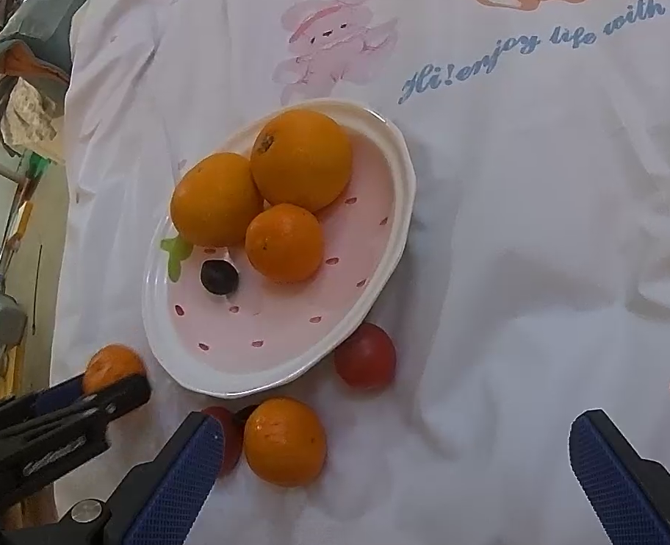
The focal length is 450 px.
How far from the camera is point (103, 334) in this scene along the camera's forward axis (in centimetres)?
31.9

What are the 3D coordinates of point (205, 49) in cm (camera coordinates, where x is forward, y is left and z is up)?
(42.0, 14.1, 23.0)

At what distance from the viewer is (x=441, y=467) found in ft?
0.58

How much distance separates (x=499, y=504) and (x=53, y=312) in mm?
1757

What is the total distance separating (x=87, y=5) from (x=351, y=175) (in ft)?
1.83

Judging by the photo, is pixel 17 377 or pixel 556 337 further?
pixel 17 377

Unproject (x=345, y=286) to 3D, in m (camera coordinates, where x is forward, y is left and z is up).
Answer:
(0.244, -0.006, -0.007)

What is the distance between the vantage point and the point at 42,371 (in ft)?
4.60

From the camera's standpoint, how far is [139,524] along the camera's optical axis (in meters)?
0.07

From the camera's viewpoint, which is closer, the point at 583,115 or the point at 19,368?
the point at 583,115

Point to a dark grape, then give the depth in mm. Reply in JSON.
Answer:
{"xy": [219, 276], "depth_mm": 280}

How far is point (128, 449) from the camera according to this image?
27.1cm

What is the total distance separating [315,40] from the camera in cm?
34.5

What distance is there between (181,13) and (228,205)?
16.49 inches

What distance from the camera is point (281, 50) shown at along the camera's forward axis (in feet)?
1.19

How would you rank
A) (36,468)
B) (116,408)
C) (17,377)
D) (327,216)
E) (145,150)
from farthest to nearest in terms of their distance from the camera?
(17,377) → (145,150) → (327,216) → (116,408) → (36,468)

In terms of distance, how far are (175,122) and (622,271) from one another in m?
0.38

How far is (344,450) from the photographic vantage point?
0.21 metres
